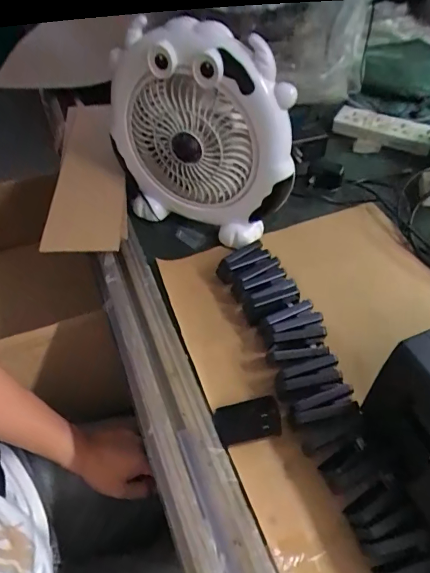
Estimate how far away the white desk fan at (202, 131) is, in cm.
56.4
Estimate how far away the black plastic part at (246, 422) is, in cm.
45.0
